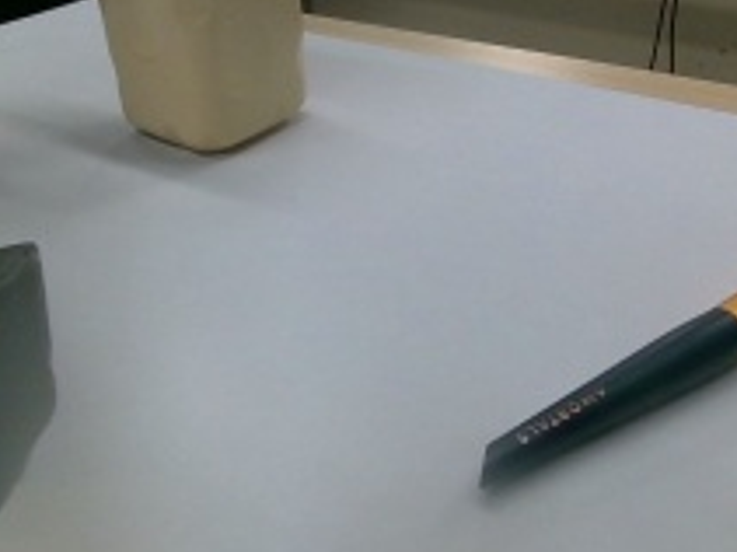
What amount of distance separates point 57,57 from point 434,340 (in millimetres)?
402

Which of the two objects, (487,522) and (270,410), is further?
(270,410)

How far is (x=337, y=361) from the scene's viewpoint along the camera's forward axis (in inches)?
9.80

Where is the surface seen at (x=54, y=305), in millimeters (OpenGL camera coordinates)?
(-117, -11, -279)

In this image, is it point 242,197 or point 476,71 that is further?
point 476,71

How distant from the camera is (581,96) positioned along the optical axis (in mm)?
426

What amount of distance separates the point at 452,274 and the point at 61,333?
14.3cm

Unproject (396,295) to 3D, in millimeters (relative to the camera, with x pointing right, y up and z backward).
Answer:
(10, -7, -277)

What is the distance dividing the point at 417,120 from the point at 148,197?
148mm

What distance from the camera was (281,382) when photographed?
9.51 inches

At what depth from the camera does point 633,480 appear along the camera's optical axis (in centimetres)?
20.6

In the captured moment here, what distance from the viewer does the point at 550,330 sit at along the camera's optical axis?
0.258m

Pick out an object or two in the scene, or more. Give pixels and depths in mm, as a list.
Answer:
- dark-handled brush [686,361]: 226 mm
- cup [200,19]: 336 mm

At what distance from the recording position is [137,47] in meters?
0.357

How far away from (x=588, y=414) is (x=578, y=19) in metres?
1.420

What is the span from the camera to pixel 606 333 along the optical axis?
0.837 feet

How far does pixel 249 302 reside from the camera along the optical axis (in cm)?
27.6
